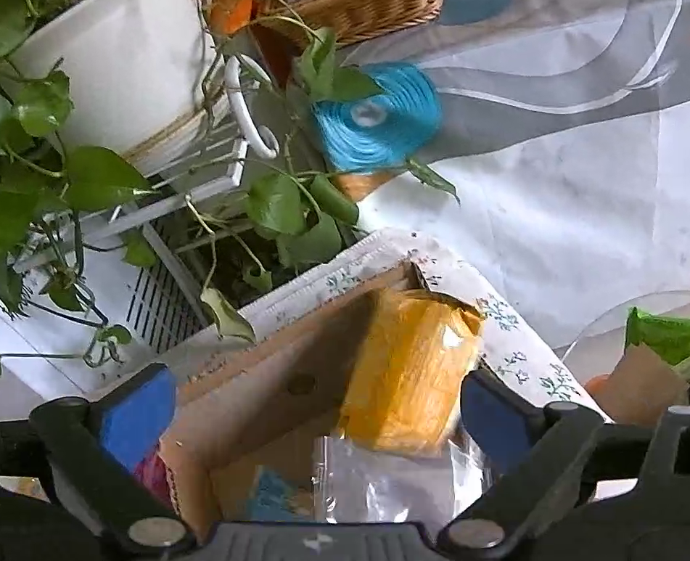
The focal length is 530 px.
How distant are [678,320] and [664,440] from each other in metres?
0.473

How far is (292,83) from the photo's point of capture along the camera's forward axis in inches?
16.91

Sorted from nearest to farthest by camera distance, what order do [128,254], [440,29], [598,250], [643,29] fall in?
[643,29], [440,29], [598,250], [128,254]

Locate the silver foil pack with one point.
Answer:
(384, 480)

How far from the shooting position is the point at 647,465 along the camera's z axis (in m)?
0.068

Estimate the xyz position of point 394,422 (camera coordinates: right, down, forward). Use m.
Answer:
(0.025, 0.071, 0.262)

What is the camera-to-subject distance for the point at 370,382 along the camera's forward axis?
0.277m

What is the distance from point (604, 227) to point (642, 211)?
4.6 centimetres

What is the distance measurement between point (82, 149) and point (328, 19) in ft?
0.785

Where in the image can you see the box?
(276,393)

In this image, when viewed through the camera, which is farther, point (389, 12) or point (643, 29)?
point (389, 12)

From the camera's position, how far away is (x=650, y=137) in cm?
43.3

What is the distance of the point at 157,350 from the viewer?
69.2 centimetres

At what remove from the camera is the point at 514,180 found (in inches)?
18.73

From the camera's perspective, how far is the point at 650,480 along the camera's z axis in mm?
64

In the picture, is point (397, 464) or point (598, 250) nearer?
point (397, 464)

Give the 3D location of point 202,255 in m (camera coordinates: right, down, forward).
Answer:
(-0.210, -0.035, 0.775)

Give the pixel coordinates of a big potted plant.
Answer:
(101, 59)

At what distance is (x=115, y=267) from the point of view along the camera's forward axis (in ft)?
2.142

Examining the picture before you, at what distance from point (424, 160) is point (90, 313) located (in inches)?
16.18

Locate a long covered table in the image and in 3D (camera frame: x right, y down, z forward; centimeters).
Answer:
[660, 103], at (28.6, -15.3, 40.6)
